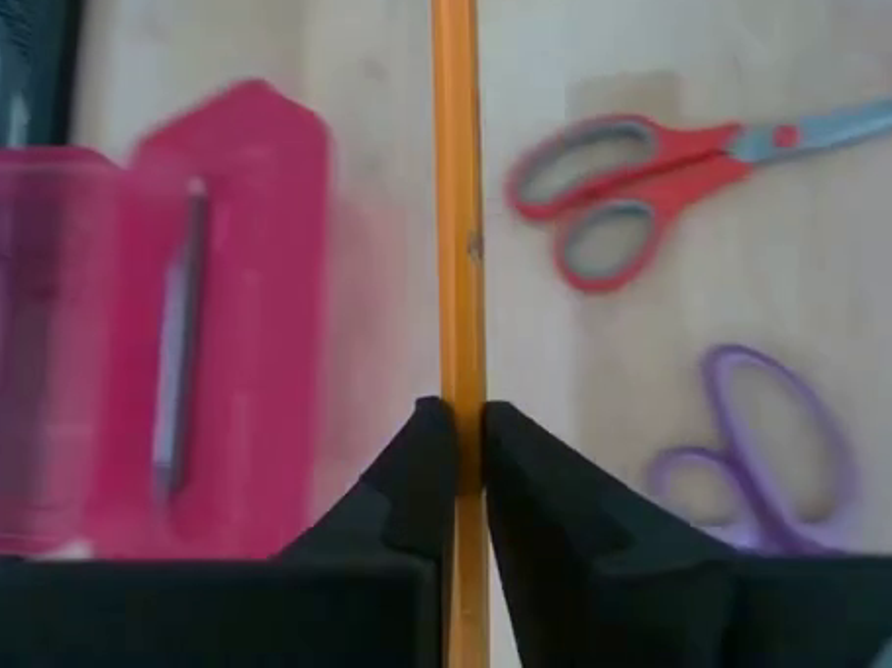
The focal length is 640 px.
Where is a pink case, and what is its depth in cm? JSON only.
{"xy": [4, 337], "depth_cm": 36.1}
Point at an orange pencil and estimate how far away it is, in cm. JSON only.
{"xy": [457, 77], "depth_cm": 10.1}
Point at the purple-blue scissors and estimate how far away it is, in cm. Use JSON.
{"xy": [767, 531], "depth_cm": 24.1}
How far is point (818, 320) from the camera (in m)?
0.253
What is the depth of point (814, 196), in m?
0.260
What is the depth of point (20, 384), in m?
0.358
